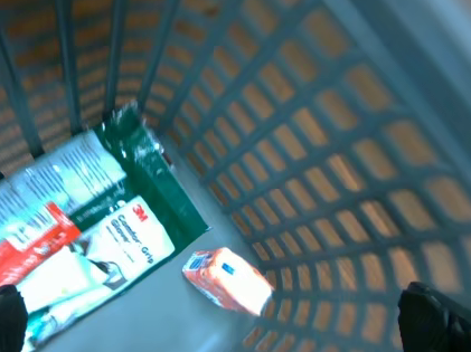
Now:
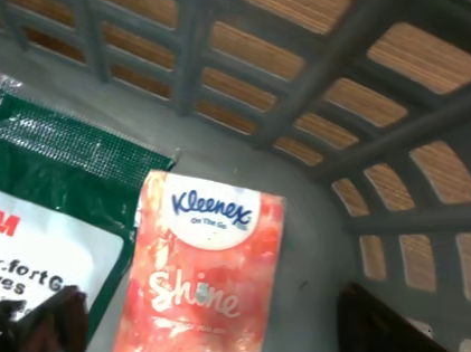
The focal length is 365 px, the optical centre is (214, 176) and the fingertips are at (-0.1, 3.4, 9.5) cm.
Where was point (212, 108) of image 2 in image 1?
[238, 218]
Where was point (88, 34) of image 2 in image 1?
[214, 172]
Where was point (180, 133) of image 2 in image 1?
[217, 219]
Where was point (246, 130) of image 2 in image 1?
[245, 232]
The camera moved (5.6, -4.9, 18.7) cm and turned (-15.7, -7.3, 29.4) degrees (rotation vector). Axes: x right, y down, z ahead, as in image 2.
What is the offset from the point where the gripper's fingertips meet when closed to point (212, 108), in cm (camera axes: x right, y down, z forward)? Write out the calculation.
Same point in image 1: (238, 218)
Lens distortion: small
With the camera's turn undone = (238, 218) rotated by (15.7, 7.3, -29.4) degrees = (277, 92)
Shift in x = 277 - 212 = 65 px
Pixels from centre = 277 - 214 = 63 px
Depth = (focal length * move right - pixels from centre * move ahead) / shift = (365 * 5.6 - 63 * 18.7) / 65 = (2044 - 1178.1) / 65 = 865.9 / 65 = 13.3 cm
Right of the camera = (x - centre x) * depth / focal length = (212 - 214) * 13.3 / 365 = -0.1 cm
Down from the camera = (y - centre y) * depth / focal length = (108 - 176) * 13.3 / 365 = -2.5 cm
Offset = (right, down, depth) - fingertips = (-0.1, -2.5, 13.3) - (-0.1, 3.4, 9.5) = (0.0, -5.9, 3.8) cm
If I closed now, would that point be between the fingertips? no
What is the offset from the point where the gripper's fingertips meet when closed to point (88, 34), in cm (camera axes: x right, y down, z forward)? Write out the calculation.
Same point in image 1: (214, 172)
Lens distortion: small
With the camera's turn undone = (214, 172) rotated by (15.7, 7.3, -29.4) degrees = (232, 62)
Shift in x = 232 - 88 = 144 px
Pixels from centre = 232 - 214 = 18 px
Depth = (focal length * move right - pixels from centre * move ahead) / shift = (365 * 5.6 - 18 * 18.7) / 144 = (2044 - 336.6) / 144 = 1707.4 / 144 = 11.9 cm
Right of the camera = (x - centre x) * depth / focal length = (88 - 214) * 11.9 / 365 = -4.1 cm
Down from the camera = (y - centre y) * depth / focal length = (34 - 176) * 11.9 / 365 = -4.6 cm
Offset = (right, down, depth) - fingertips = (-4.1, -4.6, 11.9) - (-0.1, 3.4, 9.5) = (-4.0, -8.0, 2.4) cm
If I closed now, would that point be between the fingertips? no
